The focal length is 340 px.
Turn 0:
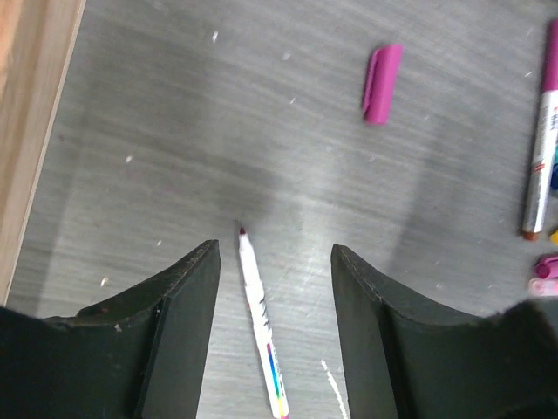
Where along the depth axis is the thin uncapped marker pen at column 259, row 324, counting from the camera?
The camera is 20.5 cm from the thin uncapped marker pen at column 259, row 324.
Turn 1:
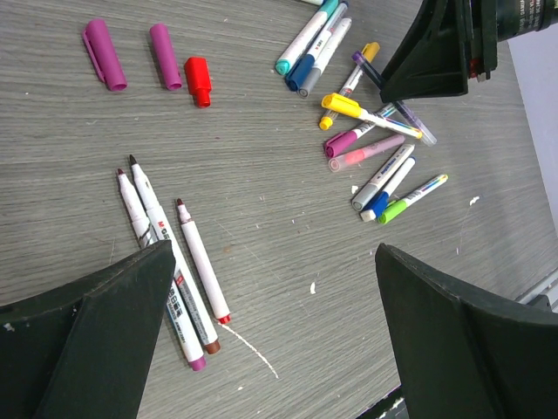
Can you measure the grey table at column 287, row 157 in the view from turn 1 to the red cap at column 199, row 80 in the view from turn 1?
It's about 9.3 cm.
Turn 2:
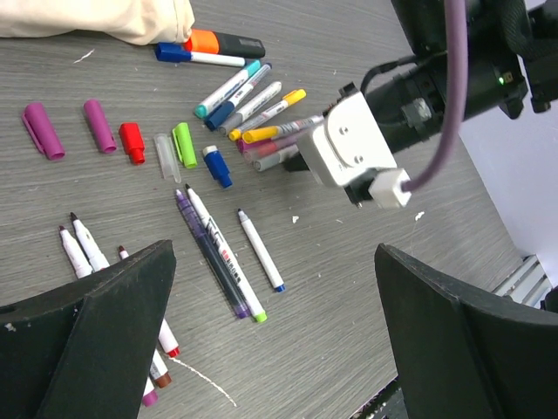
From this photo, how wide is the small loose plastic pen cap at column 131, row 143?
1.6 cm or so.
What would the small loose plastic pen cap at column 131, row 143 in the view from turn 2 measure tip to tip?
Around 3.6 cm long.
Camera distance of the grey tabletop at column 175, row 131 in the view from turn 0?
Depth: 17.0 cm.
